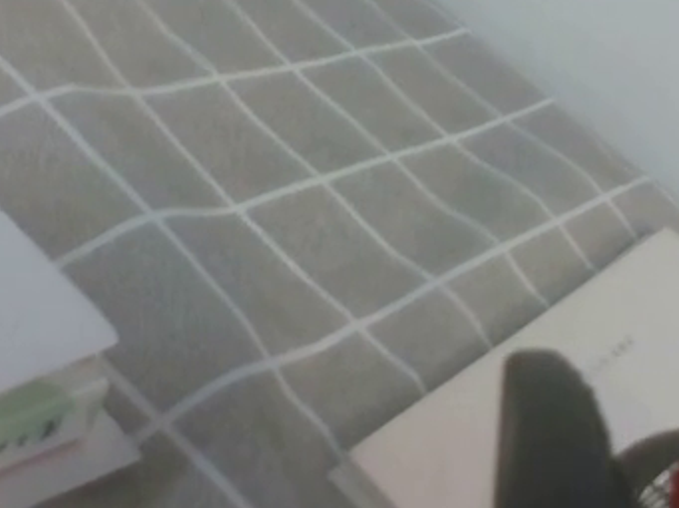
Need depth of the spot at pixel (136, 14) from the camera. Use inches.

I'd say 14.4in.

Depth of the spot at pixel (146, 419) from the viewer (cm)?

It's 25.0cm away.

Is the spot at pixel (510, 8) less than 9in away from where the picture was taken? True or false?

false

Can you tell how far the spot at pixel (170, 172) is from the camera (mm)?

It's roughly 316mm from the lens.

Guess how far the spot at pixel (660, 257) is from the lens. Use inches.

Roughly 16.1in from the viewpoint.

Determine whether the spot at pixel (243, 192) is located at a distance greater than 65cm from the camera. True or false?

false

